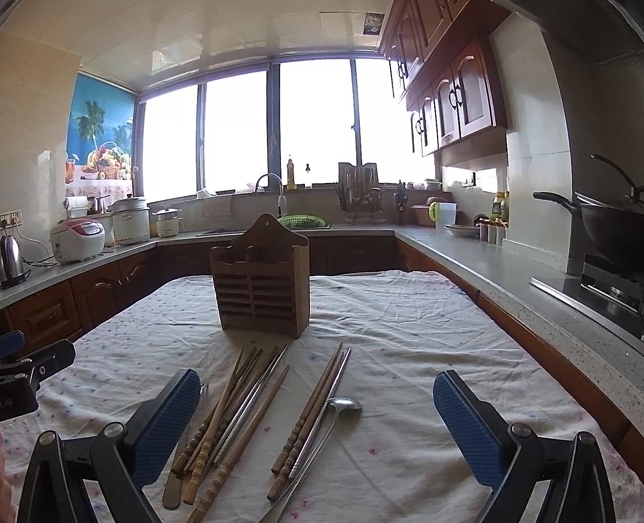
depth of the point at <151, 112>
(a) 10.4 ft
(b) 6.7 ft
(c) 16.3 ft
b
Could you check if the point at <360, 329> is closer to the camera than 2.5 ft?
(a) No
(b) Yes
b
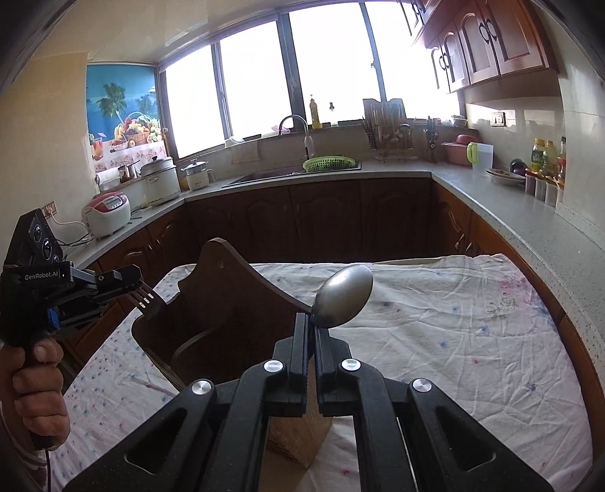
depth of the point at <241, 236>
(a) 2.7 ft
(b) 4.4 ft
b
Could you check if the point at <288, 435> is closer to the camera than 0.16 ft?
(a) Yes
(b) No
b
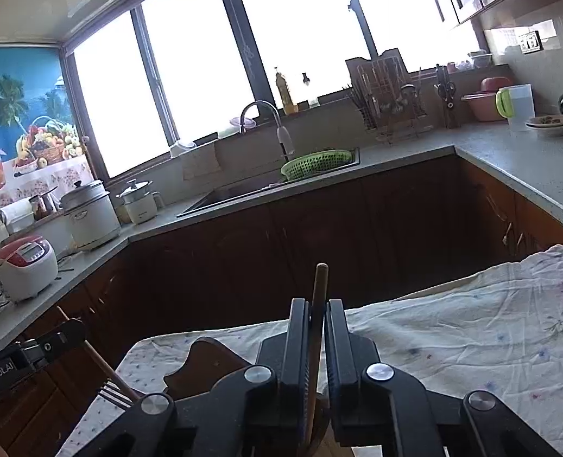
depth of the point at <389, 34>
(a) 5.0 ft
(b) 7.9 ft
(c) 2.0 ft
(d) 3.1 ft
a
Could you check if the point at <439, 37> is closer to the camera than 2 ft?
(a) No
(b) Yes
a
